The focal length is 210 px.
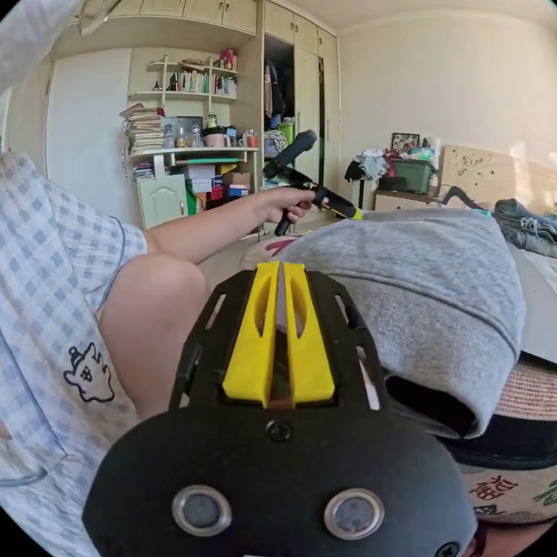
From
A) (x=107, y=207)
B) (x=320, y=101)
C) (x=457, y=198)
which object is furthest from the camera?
(x=320, y=101)

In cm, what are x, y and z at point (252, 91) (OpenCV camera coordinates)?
(-28.6, -200.4, 171.4)

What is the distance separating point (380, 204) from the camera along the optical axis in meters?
1.904

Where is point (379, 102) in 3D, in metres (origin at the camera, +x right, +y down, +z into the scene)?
(1.279, -2.202, 1.893)

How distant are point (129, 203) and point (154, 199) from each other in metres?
0.566

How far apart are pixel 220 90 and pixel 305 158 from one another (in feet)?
4.297

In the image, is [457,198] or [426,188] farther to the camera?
[426,188]

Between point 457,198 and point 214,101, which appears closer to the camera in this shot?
point 457,198

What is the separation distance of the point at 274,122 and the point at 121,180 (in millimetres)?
1768

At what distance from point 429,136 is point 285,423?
9.430 feet

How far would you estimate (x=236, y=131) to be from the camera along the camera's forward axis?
6.456 ft

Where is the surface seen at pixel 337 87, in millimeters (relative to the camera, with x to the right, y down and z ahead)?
(812, -2612, 2089)

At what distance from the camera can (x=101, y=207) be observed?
63.09 inches

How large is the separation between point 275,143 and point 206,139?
2.555 feet

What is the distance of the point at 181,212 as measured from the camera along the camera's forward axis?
5.632 ft

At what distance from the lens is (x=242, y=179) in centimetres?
205.0

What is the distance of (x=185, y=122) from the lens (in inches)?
60.07

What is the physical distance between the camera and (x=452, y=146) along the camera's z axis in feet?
4.963

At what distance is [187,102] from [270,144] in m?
1.098

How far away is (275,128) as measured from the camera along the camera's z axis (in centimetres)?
207.0

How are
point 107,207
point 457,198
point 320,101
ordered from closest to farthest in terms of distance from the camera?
point 457,198, point 107,207, point 320,101

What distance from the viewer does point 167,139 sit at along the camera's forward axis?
148.8cm
